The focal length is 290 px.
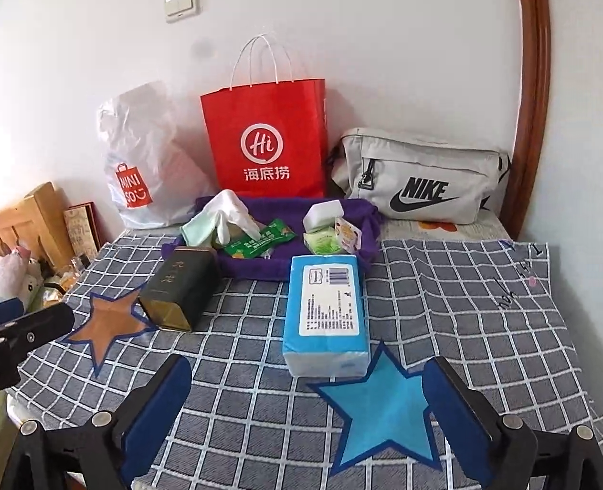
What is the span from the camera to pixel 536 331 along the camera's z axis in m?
0.315

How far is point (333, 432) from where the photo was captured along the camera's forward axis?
256 mm

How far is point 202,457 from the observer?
0.779 feet

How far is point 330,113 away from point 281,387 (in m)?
0.566

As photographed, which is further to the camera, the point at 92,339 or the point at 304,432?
the point at 92,339

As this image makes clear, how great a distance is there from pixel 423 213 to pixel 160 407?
57.5 cm

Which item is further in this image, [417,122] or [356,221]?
[417,122]

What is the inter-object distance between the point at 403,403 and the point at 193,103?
73.8 cm

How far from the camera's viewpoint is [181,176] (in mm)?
573

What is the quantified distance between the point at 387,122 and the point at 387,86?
0.086 m

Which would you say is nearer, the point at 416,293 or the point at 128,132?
the point at 416,293

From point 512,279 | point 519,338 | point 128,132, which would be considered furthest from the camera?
point 128,132

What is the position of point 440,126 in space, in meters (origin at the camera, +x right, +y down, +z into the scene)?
(0.321, -0.285, 0.598)

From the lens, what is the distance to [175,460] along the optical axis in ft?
0.757

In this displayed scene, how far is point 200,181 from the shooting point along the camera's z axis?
61.9 cm

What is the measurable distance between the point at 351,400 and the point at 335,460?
71mm

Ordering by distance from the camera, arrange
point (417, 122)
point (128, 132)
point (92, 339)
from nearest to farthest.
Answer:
1. point (92, 339)
2. point (128, 132)
3. point (417, 122)

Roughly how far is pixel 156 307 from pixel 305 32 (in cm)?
60.6

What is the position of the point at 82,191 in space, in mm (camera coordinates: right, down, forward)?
(-761, -208, 808)

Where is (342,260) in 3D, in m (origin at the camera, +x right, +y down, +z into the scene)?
(0.055, 0.020, 0.395)

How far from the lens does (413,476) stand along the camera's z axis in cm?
20.3

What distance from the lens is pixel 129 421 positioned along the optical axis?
63 millimetres

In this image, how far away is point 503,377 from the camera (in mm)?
274
